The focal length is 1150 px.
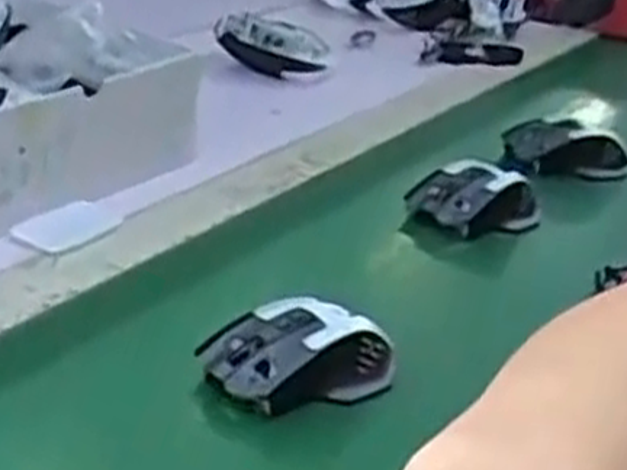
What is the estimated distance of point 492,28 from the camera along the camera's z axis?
4.269 feet

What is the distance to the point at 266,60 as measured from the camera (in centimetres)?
105.5

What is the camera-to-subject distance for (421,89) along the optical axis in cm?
108.6

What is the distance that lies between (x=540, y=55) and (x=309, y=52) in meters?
0.276

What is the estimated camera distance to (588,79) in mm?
1252

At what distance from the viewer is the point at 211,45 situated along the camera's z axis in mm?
1109

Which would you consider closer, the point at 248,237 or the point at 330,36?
the point at 248,237

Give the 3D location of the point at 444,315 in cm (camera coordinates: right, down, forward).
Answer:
(9.6, 5.9, 83.4)

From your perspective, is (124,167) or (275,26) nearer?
(124,167)

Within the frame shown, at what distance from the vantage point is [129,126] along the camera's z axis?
84.6cm

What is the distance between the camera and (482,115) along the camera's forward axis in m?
1.031

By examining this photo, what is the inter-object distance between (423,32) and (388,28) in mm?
46

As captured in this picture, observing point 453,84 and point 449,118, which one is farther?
point 453,84

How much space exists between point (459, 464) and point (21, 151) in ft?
1.871

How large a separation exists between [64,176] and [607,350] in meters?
0.564

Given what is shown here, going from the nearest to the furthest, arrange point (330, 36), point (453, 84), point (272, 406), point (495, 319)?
point (272, 406), point (495, 319), point (453, 84), point (330, 36)

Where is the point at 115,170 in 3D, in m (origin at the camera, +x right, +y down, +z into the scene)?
(-0.147, -0.048, 0.859)

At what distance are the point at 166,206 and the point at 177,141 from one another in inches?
3.52

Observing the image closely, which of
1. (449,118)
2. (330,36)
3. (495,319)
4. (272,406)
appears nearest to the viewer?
(272,406)

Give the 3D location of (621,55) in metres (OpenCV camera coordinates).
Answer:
(0.353, -0.205, 1.307)

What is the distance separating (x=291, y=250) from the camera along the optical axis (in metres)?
0.780

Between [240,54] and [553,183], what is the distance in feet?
1.136

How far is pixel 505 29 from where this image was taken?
4.289 ft
